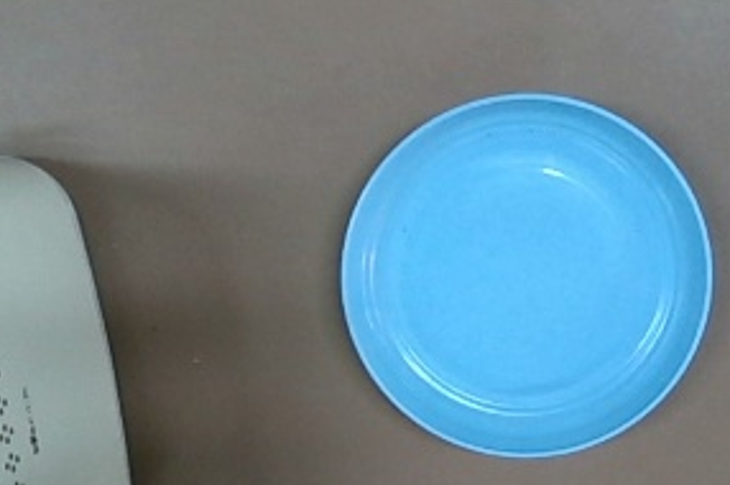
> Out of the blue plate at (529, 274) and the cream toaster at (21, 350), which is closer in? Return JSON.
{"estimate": "cream toaster"}
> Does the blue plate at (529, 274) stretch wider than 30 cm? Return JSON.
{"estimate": false}
